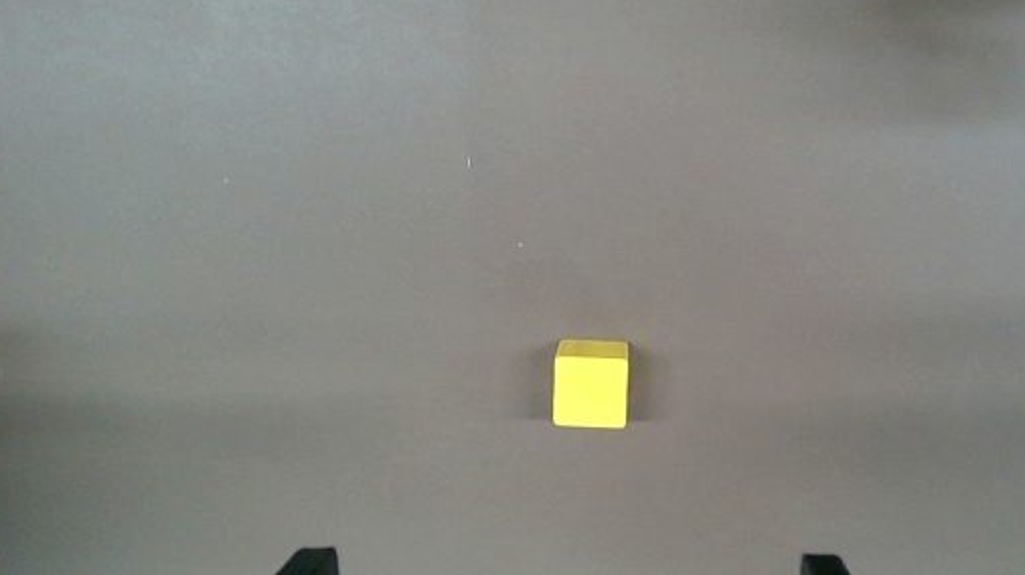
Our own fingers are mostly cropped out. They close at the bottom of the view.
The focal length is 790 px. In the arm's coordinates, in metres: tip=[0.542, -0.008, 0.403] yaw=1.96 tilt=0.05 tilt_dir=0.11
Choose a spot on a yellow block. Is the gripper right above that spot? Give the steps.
Yellow block: at (590, 375)
Spot straight below the gripper: (616, 277)
Gap right in the image ≈ -0.017 m
Gap up in the image ≈ -0.059 m
Image right, in the arm's axes = (cos(yaw), sin(yaw)) = (cos(1.96), sin(1.96)) = (-0.379, 0.925)
Image up, in the arm's axes = (-sin(yaw), cos(yaw)) = (-0.925, -0.379)
Move = gap right * image right + gap up * image up = -0.017 * (-0.379, 0.925) + (-0.059) * (-0.925, -0.379) = (0.061, 0.007) m
New position = tip + move = (0.542, -0.008) + (0.061, 0.007) = (0.603, -0.001) m
Length of the move = sqrt(0.061^2 + 0.007^2) = 0.061 m
Lined up (within 0.02 m)? 0.061 >= 0.02, so no
